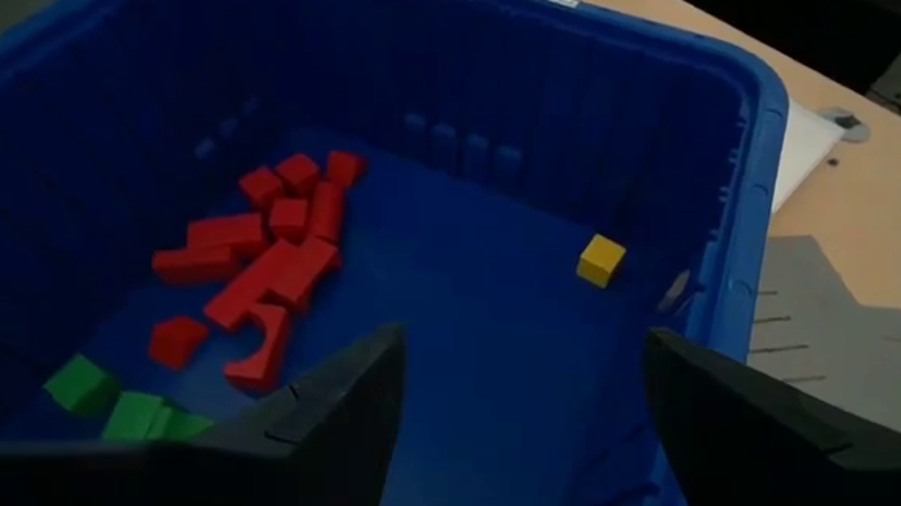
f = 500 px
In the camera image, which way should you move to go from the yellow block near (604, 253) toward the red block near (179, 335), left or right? left
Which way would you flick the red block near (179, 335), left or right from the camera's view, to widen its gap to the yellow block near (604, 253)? left
